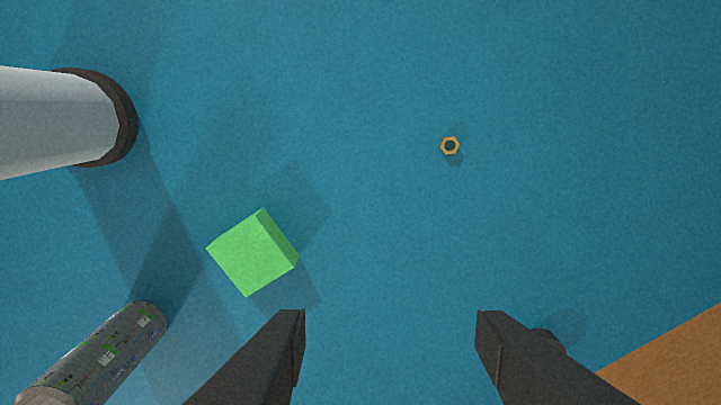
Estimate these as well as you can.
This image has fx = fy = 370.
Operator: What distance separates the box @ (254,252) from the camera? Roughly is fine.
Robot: Roughly 14 inches.
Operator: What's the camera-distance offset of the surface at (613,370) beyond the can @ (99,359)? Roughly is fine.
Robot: Roughly 42 inches.
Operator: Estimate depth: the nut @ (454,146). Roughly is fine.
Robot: Roughly 14 inches.
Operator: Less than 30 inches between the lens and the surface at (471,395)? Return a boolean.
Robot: True
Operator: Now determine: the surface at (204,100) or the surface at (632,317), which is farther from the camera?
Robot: The surface at (632,317).
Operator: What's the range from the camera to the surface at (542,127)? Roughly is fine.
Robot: Roughly 14 inches.
